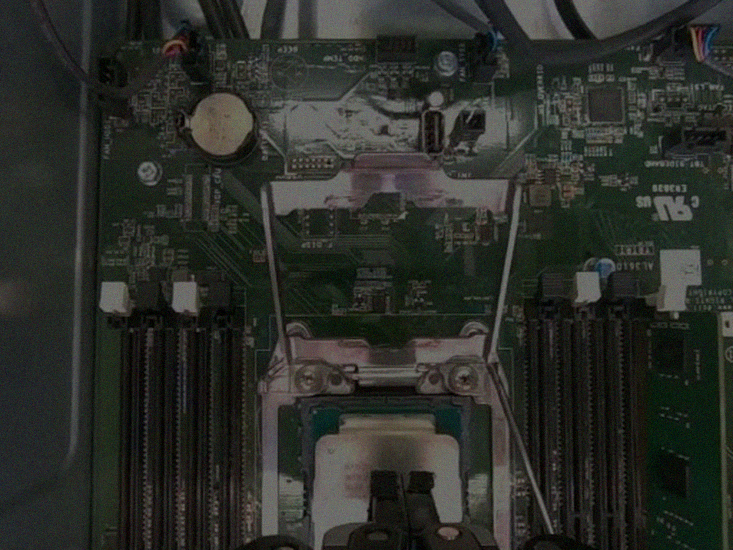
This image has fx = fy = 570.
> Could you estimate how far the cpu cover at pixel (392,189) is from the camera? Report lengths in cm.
17.9
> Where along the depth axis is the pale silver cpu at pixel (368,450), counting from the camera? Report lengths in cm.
16.3
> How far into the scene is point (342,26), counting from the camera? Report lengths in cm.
19.8
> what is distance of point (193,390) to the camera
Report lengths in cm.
17.3
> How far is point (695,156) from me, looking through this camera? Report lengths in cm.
18.1
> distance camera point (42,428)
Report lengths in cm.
15.2
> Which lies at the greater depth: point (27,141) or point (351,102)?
point (351,102)
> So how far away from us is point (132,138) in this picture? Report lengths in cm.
18.0
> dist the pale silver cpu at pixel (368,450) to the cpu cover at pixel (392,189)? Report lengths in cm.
7.9
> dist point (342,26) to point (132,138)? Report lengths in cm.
8.1
